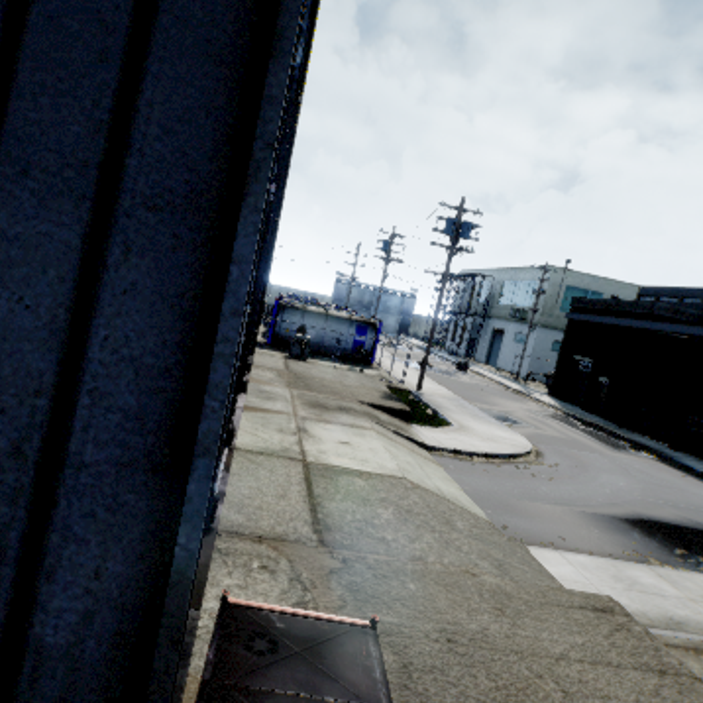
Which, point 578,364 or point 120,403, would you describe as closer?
point 120,403

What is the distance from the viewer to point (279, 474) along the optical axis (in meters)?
11.8

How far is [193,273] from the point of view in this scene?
2.25 meters

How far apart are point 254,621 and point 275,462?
26.9ft

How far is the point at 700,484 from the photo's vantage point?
24.2 m

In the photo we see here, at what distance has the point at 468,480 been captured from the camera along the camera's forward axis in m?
17.2

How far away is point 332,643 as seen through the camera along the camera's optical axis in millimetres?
4276

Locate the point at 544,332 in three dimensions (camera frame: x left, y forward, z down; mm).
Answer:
(-16773, 55467, -1344)

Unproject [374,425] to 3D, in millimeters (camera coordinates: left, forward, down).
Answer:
(-668, 18819, 2298)

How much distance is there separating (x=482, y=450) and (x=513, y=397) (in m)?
21.4

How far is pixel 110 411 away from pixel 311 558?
6708 mm

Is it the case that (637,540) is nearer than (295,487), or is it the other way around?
(295,487)

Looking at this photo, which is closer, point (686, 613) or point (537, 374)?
point (686, 613)

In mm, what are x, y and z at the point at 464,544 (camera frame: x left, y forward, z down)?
(-1876, 10323, 3265)

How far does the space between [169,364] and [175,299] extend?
23 centimetres

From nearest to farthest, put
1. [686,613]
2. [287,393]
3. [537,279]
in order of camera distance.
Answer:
[686,613] < [287,393] < [537,279]

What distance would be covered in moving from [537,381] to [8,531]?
5468 centimetres

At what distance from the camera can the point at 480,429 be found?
979 inches

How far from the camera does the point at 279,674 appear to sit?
3790 millimetres

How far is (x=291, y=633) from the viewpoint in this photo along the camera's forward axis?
4287mm

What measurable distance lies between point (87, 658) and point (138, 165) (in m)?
1.72

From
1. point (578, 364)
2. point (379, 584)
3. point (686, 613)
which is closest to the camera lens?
point (379, 584)

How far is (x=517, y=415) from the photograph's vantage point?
32875mm
